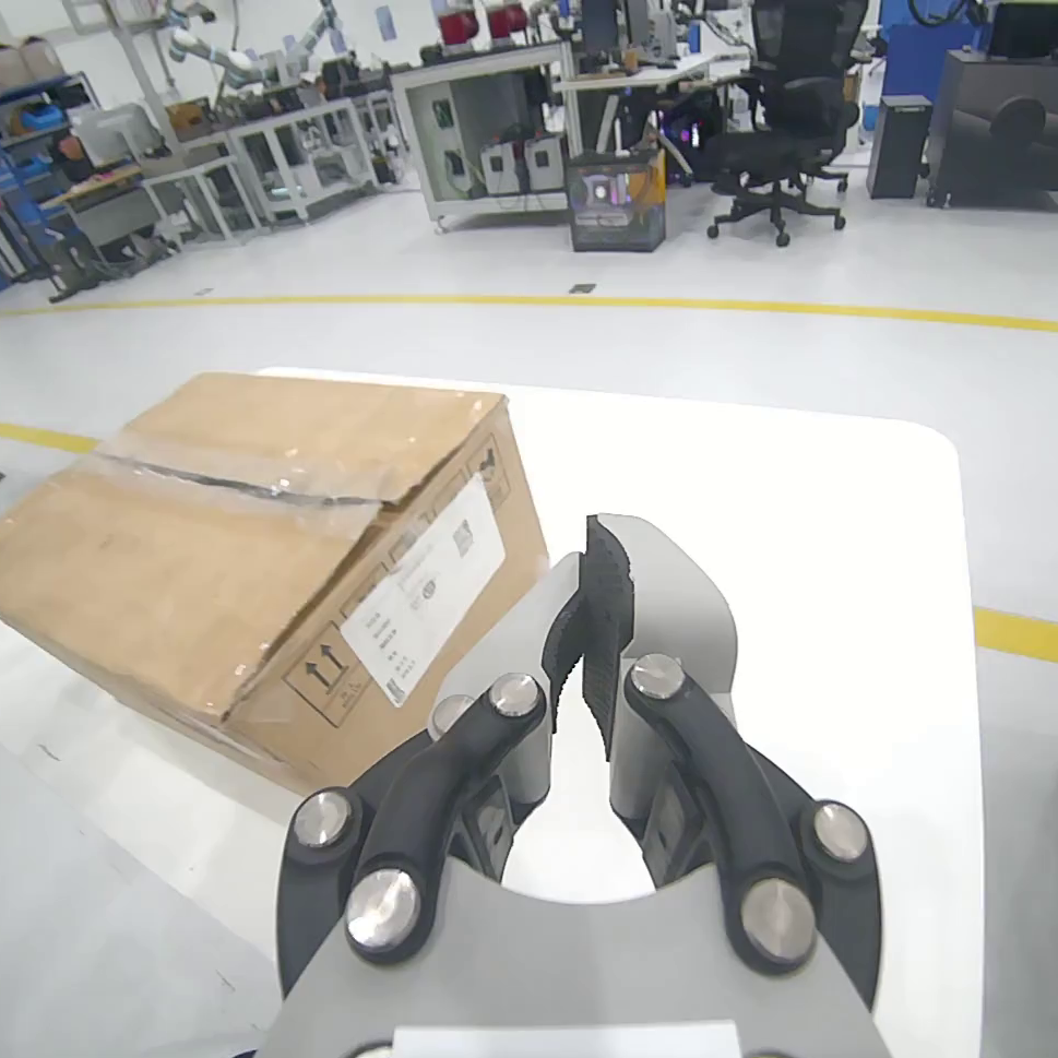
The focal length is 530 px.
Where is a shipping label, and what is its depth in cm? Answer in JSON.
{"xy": [425, 591], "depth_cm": 30.1}
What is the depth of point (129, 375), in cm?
245.9
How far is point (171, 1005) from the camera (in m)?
0.767
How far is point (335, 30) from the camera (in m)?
4.058
